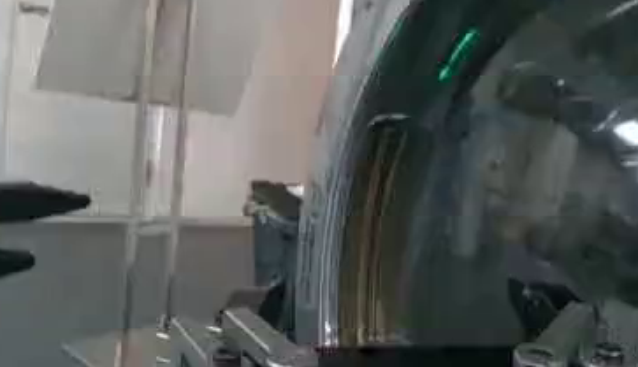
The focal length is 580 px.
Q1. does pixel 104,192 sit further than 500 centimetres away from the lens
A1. no

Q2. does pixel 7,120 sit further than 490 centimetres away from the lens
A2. no

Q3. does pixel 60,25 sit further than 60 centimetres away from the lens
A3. yes

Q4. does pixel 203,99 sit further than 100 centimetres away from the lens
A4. yes

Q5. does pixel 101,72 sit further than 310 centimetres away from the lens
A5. no

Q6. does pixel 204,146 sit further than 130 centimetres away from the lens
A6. yes

